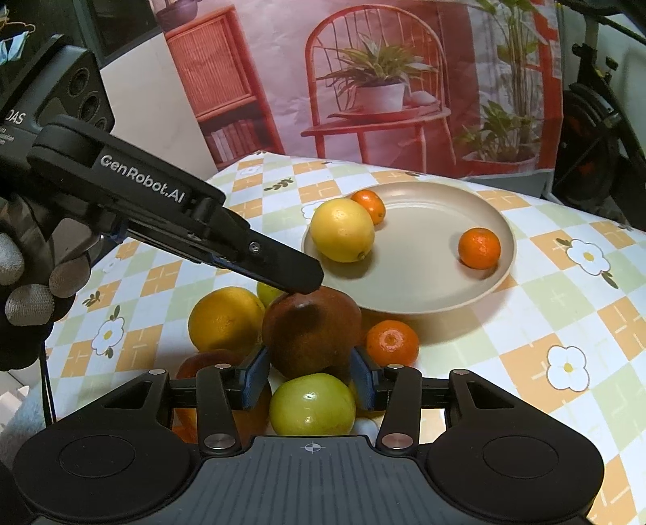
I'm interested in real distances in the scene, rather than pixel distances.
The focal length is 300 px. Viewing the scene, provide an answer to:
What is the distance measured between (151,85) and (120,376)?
1122 mm

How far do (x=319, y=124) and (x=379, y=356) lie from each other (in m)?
0.772

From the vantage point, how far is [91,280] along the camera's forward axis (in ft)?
1.332

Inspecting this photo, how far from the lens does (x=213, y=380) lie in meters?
0.087

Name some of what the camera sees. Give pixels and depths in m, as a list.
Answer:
- plate (424, 299): 0.225 m
- brown fruit (313, 332): 0.143 m

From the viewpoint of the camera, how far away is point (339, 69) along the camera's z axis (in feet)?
2.164

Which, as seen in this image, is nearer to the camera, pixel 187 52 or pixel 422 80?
pixel 187 52

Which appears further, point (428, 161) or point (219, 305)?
point (428, 161)

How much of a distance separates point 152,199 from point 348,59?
2.648 feet

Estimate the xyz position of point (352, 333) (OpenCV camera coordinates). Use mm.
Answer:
(22, 26, 151)

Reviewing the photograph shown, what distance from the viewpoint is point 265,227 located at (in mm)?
367

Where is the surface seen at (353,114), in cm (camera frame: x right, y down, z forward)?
(12.6, -47.5, 75.2)

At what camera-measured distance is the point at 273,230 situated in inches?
14.12

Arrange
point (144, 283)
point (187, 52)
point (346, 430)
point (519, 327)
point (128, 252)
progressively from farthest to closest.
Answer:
point (187, 52), point (128, 252), point (144, 283), point (519, 327), point (346, 430)

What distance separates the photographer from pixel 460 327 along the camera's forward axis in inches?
7.90

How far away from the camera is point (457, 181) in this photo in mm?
362

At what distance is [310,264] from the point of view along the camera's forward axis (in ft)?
0.446

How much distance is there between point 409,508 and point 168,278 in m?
0.362
